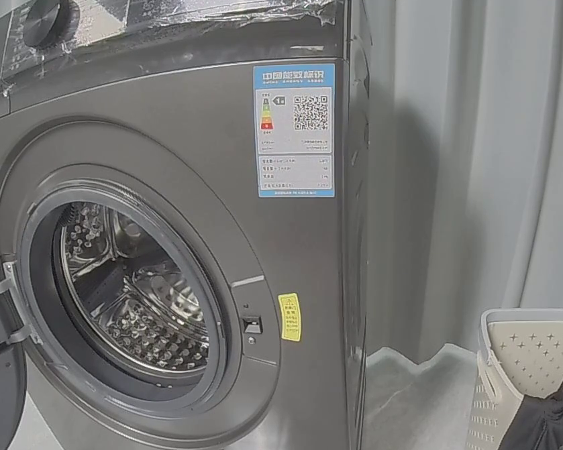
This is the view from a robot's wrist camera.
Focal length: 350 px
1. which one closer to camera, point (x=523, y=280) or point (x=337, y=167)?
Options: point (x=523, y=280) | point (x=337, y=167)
point (x=337, y=167)
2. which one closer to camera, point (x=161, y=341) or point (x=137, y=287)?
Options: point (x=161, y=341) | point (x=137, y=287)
point (x=161, y=341)
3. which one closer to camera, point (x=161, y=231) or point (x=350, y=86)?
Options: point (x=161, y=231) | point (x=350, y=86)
point (x=350, y=86)
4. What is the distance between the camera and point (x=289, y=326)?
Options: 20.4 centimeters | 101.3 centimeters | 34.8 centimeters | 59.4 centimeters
34.8 centimeters
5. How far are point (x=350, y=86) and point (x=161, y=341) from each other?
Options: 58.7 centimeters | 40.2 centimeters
58.7 centimeters
